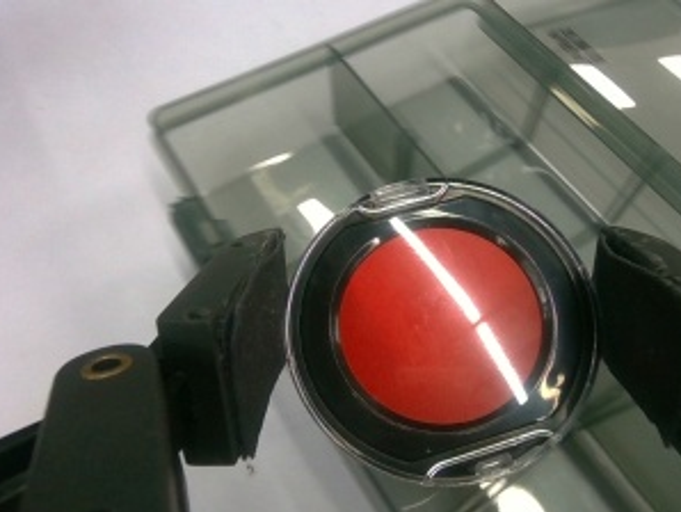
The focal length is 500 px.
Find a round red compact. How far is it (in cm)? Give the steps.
Pixel: (442, 309)
Edges: (286, 331), (595, 331)
Apparent span = 595 - 286 = 309 px
Real span ~ 5.4 cm
Depth = focal length * real span / apparent span = 500 * 5.4 / 309 = 8.7 cm
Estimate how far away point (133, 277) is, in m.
0.173
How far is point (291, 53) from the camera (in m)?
0.229
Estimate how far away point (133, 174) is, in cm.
19.3
